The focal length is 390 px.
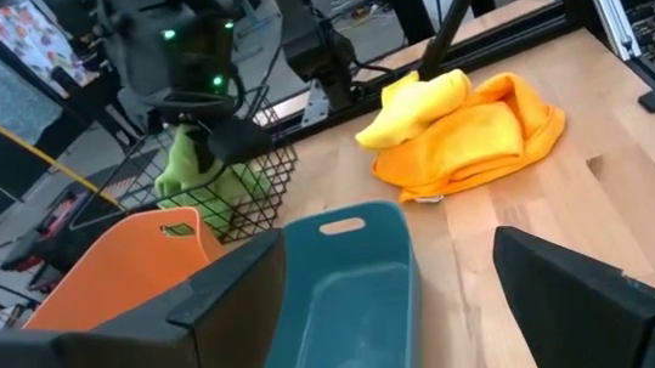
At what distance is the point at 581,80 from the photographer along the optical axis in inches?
18.36

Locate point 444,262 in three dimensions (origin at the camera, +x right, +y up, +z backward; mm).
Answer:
(113, -76, -374)

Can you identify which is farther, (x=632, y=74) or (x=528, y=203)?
(x=632, y=74)

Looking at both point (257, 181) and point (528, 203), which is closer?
point (528, 203)

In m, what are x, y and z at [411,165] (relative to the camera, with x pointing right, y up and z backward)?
(0.098, 0.021, -0.452)

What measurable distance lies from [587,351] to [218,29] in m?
0.40

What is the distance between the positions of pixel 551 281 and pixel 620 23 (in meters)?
0.54

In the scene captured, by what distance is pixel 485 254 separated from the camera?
0.36 metres

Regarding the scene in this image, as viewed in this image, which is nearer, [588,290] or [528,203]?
[588,290]

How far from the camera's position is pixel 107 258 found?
50.0 centimetres

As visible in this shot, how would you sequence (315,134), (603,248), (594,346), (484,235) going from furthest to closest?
1. (315,134)
2. (484,235)
3. (603,248)
4. (594,346)

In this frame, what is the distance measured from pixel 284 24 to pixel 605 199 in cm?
46.7

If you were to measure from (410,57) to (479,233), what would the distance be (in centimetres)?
46.0

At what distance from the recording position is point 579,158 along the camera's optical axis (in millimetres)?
384

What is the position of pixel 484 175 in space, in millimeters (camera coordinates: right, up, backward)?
(169, 9, -415)

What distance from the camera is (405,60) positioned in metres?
0.74

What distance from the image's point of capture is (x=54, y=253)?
2502 mm

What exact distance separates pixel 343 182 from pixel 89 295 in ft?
1.11

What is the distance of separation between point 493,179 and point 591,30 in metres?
0.31

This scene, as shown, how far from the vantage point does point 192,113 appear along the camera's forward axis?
404mm

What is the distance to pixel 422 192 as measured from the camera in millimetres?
443

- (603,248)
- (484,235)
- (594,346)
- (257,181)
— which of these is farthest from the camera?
(257,181)

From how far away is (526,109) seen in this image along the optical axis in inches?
16.54
